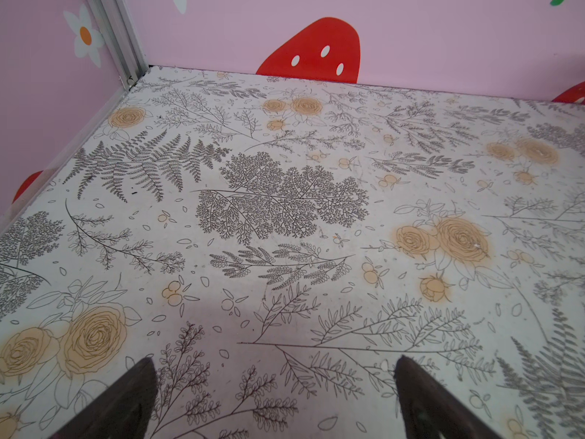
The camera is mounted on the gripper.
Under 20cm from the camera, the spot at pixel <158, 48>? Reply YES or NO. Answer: NO
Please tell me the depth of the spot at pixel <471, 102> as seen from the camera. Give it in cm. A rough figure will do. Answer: approximately 35cm
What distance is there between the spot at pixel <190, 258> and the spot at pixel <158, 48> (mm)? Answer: approximately 362mm
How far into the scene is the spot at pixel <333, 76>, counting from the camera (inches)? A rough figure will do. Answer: approximately 16in
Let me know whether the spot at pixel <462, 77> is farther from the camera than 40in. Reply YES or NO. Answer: NO
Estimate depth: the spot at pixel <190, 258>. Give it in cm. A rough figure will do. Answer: approximately 18cm
